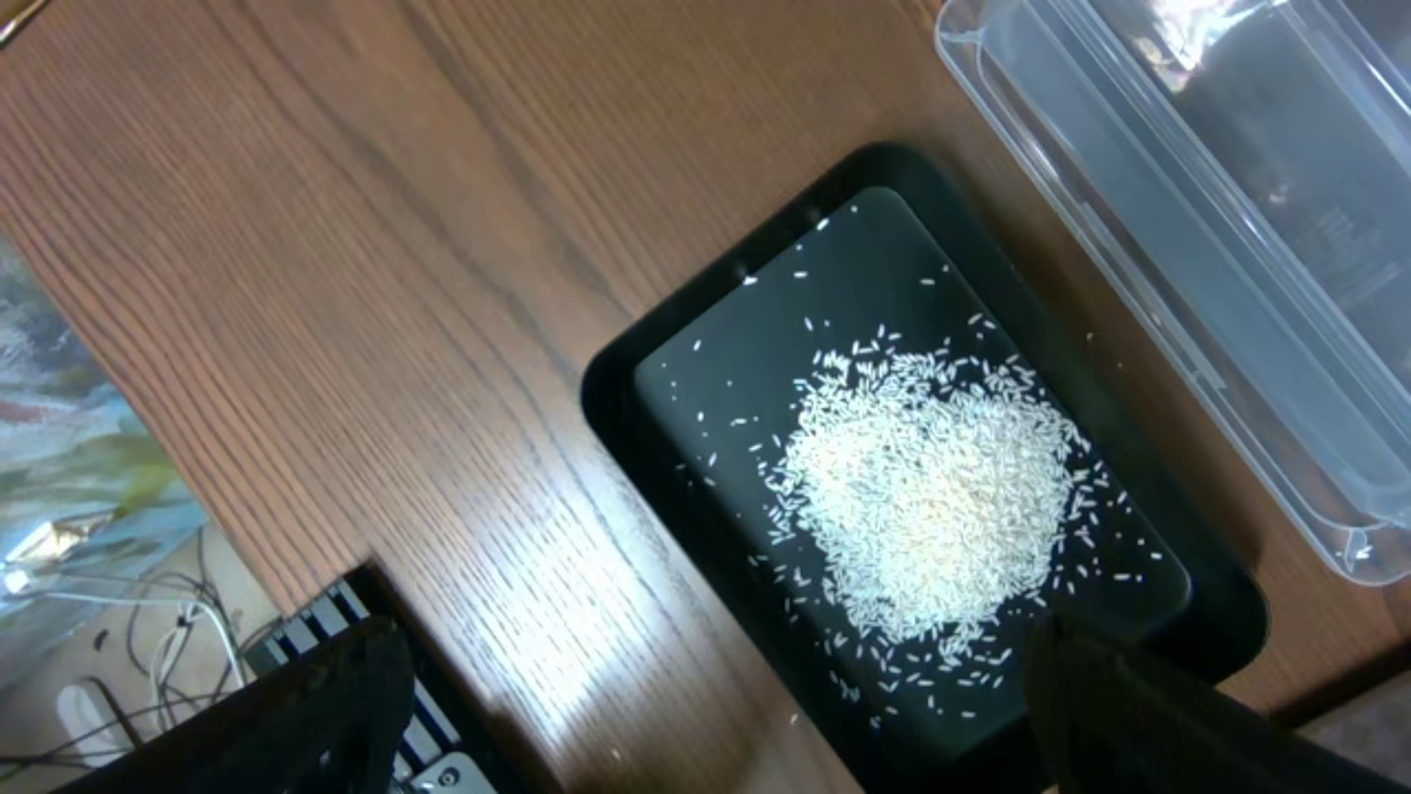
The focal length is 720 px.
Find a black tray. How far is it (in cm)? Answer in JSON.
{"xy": [688, 382], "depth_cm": 35.6}
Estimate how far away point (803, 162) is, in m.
0.346
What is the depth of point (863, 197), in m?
0.342
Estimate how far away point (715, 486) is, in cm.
35.8
